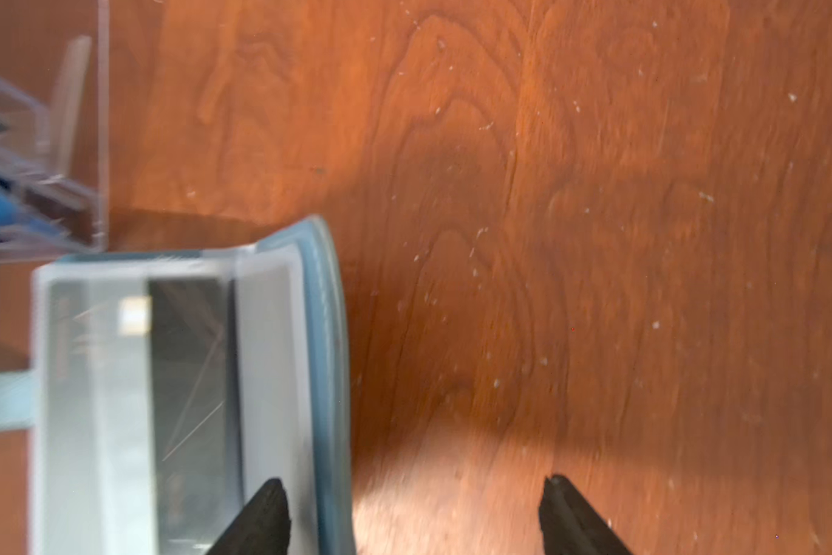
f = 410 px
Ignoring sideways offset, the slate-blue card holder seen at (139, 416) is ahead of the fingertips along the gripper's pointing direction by 1.3 inches.
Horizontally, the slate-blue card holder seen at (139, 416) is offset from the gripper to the left.
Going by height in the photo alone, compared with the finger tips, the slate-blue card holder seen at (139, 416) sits higher.
